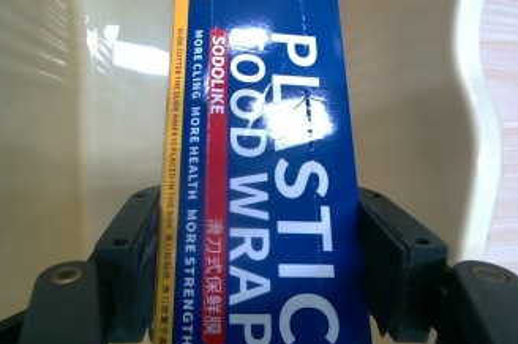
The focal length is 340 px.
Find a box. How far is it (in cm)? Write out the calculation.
Pixel: (264, 207)
Edges: (161, 189), (357, 189)
Apparent span = 357 - 161 = 196 px
Real span ~ 5.3 cm
Depth = focal length * real span / apparent span = 340 * 5.3 / 196 = 9.2 cm
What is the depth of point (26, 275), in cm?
15.3
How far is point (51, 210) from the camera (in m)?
0.183
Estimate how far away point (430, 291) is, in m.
0.072
